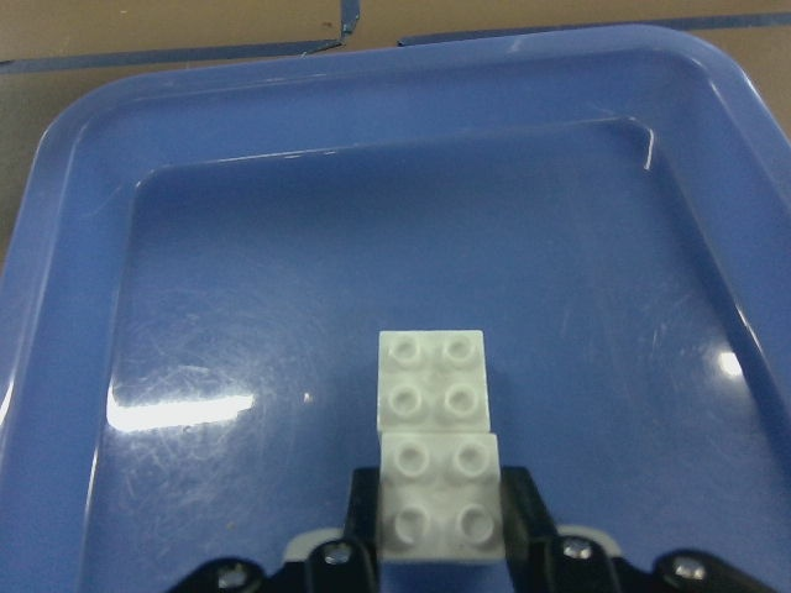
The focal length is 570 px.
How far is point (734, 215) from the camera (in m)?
0.204
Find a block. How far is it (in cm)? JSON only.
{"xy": [433, 371], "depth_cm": 17.1}
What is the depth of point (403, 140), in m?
0.246
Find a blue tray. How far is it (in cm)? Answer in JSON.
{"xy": [572, 194], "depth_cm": 22.9}
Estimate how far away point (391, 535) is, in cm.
14.7
